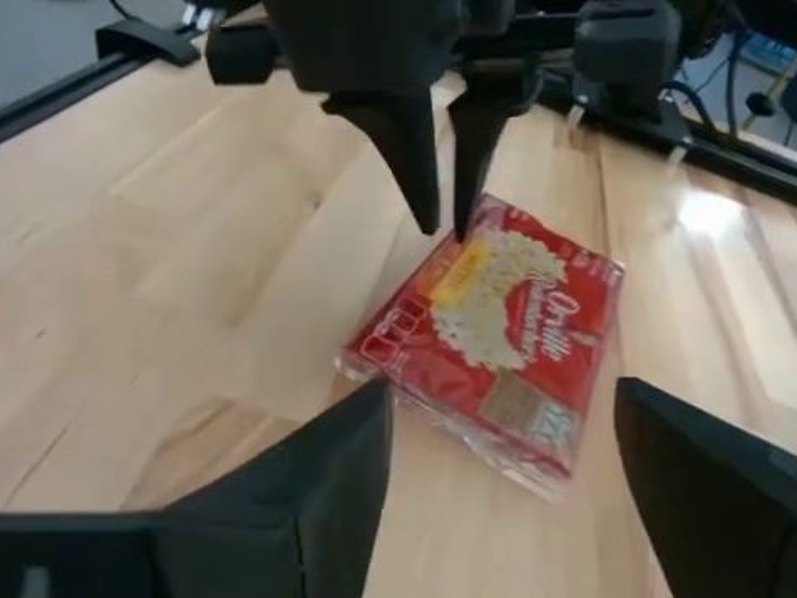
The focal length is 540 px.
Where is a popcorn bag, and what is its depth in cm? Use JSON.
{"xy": [488, 335], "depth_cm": 26.2}
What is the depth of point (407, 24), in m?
0.146
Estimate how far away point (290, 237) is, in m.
0.277
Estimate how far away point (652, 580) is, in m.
0.205
